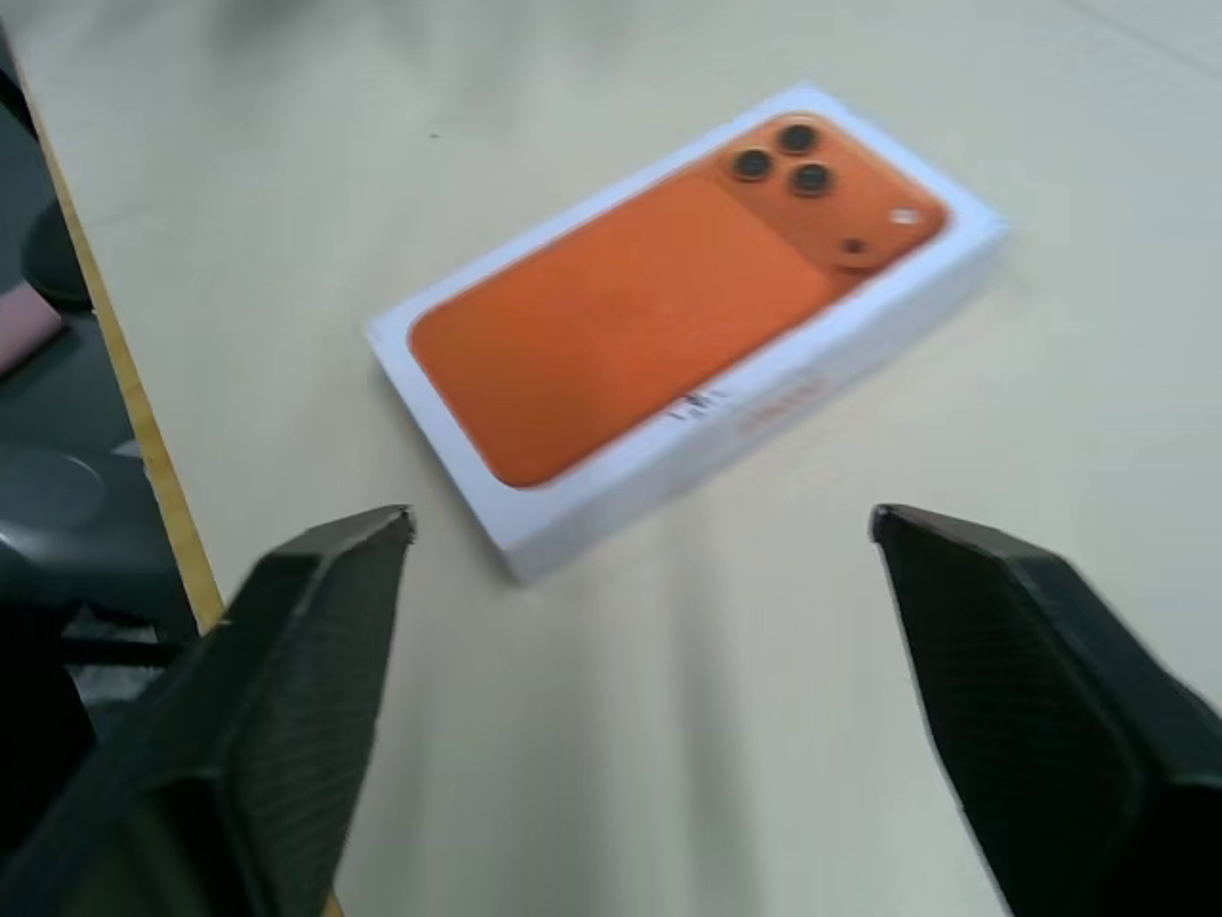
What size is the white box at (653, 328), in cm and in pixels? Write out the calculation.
Actual size ≈ 16.3 cm
Endpoints: (442, 457), (927, 163)
Size in the image = sqrt((927 - 442)^2 + (457 - 163)^2) = 567 px
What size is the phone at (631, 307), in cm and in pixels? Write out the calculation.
Actual size ≈ 14.5 cm
Endpoints: (456, 416), (876, 156)
Size in the image = sqrt((876 - 456)^2 + (416 - 156)^2) = 494 px
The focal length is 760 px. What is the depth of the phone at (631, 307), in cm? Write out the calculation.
Distance from the camera = focal length * actual size / size in the image = 760 * 14.5 / 494 = 22.3 cm
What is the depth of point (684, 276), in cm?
21.1
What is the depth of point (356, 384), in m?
0.245
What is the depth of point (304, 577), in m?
0.071
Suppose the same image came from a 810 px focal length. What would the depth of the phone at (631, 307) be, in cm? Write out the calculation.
Distance from the camera = focal length * actual size / size in the image = 810 * 14.5 / 494 = 23.8 cm
